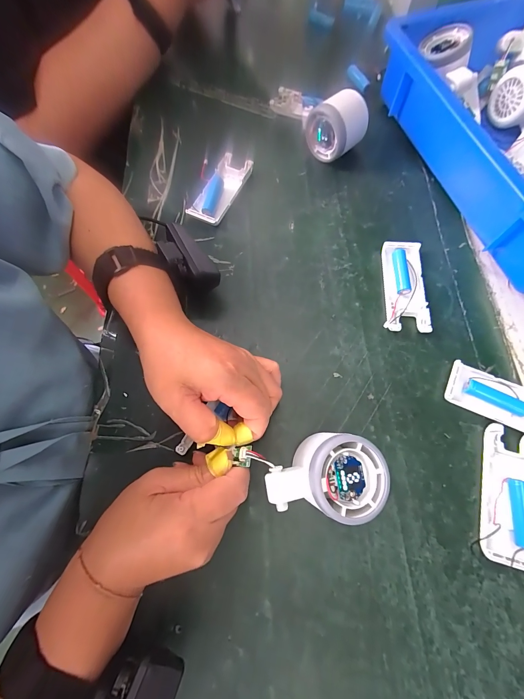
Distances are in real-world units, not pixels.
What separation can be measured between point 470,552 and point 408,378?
146mm

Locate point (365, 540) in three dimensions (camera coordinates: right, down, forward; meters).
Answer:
(0.086, 0.157, 0.238)

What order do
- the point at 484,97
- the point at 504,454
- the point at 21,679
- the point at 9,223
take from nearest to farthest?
the point at 21,679 < the point at 9,223 < the point at 504,454 < the point at 484,97

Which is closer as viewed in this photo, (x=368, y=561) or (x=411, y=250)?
(x=368, y=561)

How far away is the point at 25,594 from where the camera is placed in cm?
22.3

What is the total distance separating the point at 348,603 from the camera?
225mm

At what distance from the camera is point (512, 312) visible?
29.8 cm

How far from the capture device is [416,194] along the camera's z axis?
0.350 meters

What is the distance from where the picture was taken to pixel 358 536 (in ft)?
0.784

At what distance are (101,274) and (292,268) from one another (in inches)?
7.45

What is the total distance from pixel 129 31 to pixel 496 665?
72.9cm

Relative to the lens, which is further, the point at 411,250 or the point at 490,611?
the point at 411,250

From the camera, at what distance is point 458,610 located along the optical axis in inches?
8.76

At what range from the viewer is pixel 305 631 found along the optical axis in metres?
0.219

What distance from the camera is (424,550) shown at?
9.25 inches

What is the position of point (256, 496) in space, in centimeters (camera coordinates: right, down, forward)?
(-0.5, 12.8, 25.1)

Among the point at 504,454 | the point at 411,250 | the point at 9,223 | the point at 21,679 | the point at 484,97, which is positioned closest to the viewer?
the point at 21,679

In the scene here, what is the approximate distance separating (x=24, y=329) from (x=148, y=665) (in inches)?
9.40

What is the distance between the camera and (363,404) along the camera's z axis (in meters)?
0.276

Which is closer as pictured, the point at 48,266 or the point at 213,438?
the point at 213,438

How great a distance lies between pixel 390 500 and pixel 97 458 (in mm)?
262

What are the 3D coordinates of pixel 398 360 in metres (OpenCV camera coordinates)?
(0.136, 0.011, 0.287)

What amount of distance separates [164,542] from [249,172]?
1.285ft
